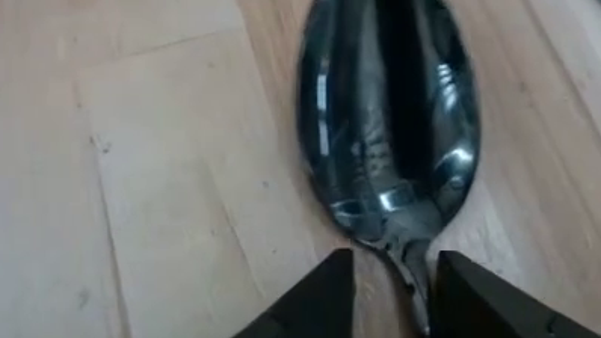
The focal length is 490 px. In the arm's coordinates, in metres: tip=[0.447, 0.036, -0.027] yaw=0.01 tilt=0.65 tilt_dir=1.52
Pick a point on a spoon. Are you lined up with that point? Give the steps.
Spoon: pixel (387, 92)
Going straight down, the gripper lands at: (398, 271)
Offset right in the picture ~ -0.006 m
Offset up in the picture ~ 0.028 m
Picture right, in the arm's axes = (cos(yaw), sin(yaw)) = (cos(0.01), sin(0.01)) = (1.000, 0.010)
Picture up, in the arm's axes = (-sin(yaw), cos(yaw)) = (-0.010, 1.000)
Move = offset right * picture right + offset up * picture up = -0.006 * (1.000, 0.010) + 0.028 * (-0.010, 1.000) = (-0.006, 0.028) m
Goal = tip + move = (0.447, 0.036) + (-0.006, 0.028) = (0.441, 0.064) m
Length of the move = sqrt((-0.006)**2 + 0.028**2) = 0.029 m
Lined up (within 0.02 m)? 0.029 >= 0.02, so no
